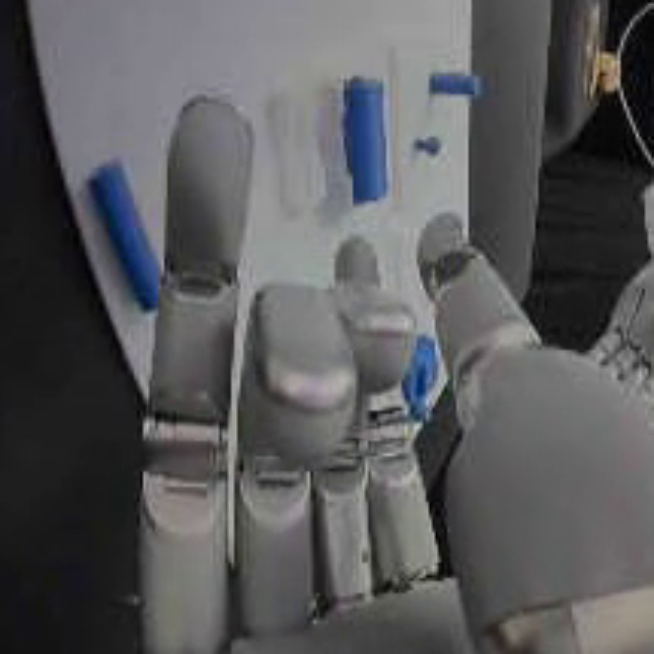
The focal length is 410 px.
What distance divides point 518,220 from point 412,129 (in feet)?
1.504

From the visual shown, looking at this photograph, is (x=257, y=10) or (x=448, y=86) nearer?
(x=257, y=10)

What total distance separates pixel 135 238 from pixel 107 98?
46 mm

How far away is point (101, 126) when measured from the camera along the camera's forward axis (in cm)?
14.8

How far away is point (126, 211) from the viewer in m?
0.149

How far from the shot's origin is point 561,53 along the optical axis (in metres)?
1.193

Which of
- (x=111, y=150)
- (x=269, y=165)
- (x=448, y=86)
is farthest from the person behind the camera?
(x=448, y=86)

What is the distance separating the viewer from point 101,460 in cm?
17.8

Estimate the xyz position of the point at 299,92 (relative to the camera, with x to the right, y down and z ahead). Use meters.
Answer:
(-0.019, -0.106, 0.223)

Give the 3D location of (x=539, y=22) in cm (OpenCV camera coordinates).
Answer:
(33.9, -43.2, 56.4)

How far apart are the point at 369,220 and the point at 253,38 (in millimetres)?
142

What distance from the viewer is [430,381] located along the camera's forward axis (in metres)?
0.410

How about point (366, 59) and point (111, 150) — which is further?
point (366, 59)

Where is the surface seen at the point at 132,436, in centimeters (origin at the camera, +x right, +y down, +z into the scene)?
(-9.5, 4.0, 18.8)

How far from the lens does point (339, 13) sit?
22.8 centimetres

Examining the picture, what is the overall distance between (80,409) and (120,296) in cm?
4.3

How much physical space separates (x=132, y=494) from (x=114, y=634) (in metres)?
0.068

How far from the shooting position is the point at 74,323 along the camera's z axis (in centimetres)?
15.9

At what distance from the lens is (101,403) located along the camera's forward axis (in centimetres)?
17.5

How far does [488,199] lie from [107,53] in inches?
19.27

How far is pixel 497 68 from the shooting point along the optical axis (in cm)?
45.3

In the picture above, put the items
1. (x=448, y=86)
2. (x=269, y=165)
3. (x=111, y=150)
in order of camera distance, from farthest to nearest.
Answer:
(x=448, y=86) → (x=269, y=165) → (x=111, y=150)
